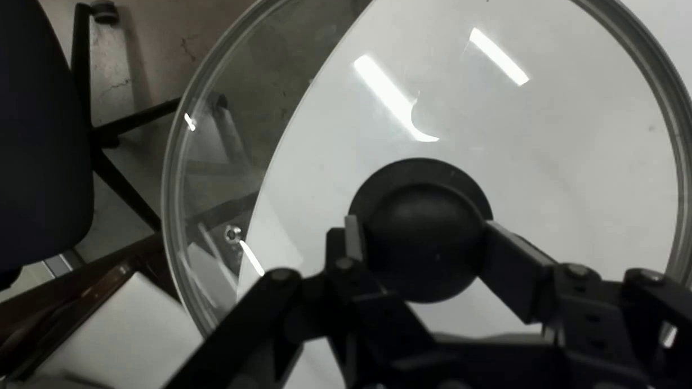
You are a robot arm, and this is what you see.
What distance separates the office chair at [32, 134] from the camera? about 64.5 cm
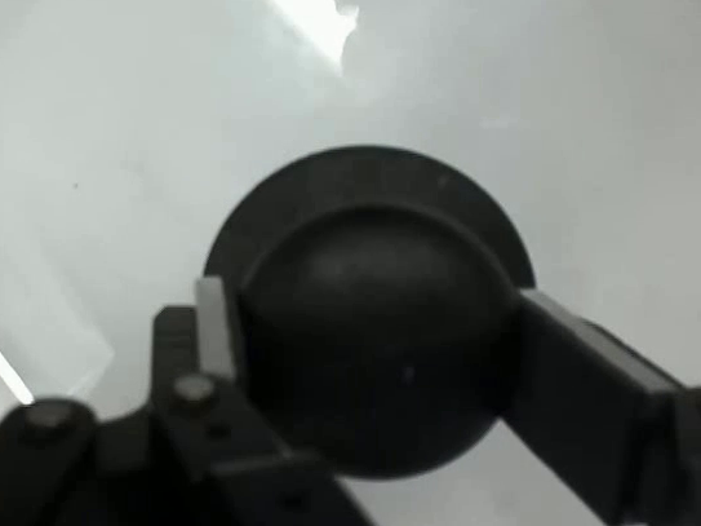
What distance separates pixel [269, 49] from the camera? about 22.4 cm
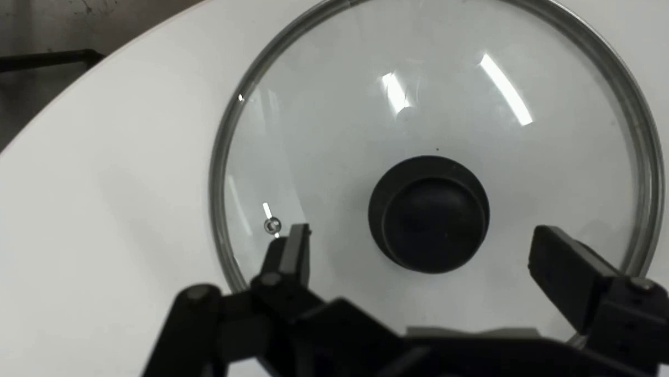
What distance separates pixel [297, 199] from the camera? about 24.9 cm
